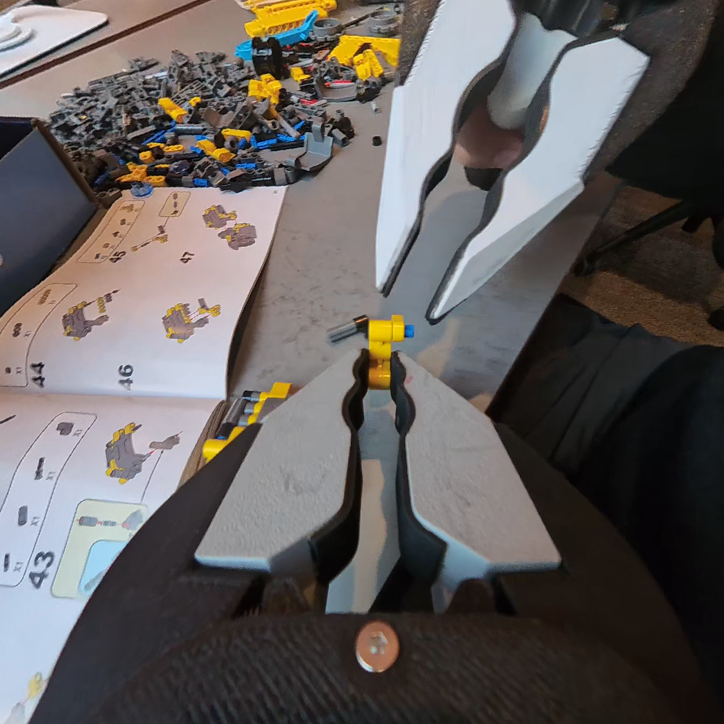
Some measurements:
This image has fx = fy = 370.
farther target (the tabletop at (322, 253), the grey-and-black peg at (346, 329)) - the tabletop
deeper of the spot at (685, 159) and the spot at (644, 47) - the spot at (685, 159)
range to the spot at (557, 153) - 12.1 centimetres
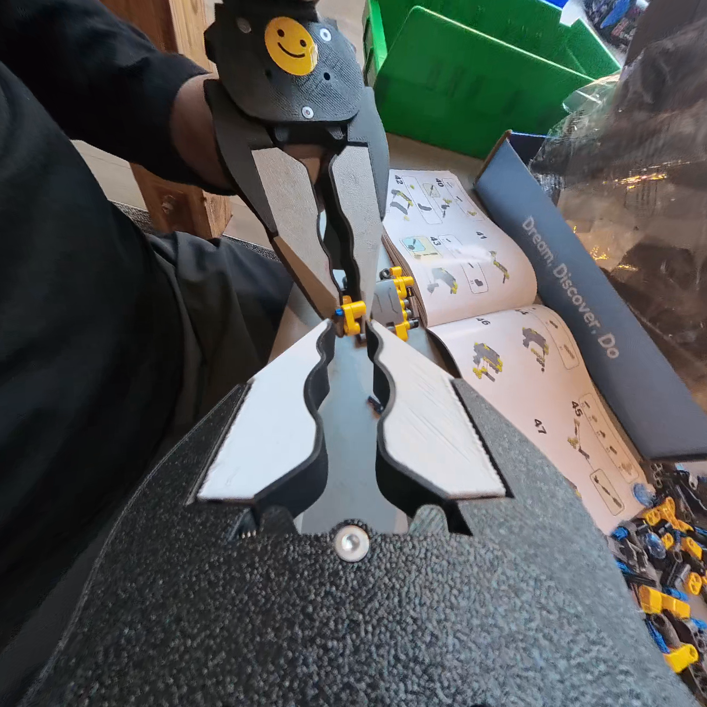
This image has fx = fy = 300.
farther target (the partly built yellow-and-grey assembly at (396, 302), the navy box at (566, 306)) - the navy box
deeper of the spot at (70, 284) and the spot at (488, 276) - the spot at (488, 276)
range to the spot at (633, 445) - 24.8 centimetres
